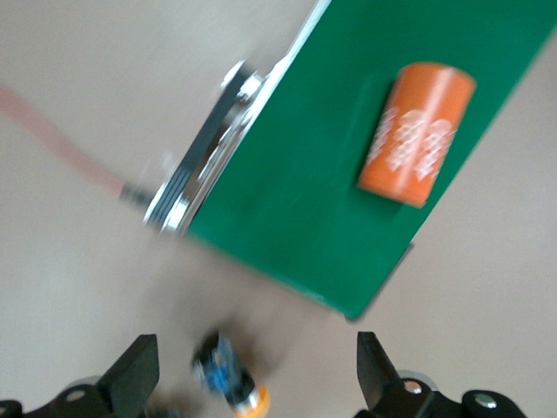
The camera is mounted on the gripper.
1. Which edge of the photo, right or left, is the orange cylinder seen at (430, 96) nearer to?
right
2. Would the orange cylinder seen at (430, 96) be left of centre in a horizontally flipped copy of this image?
yes
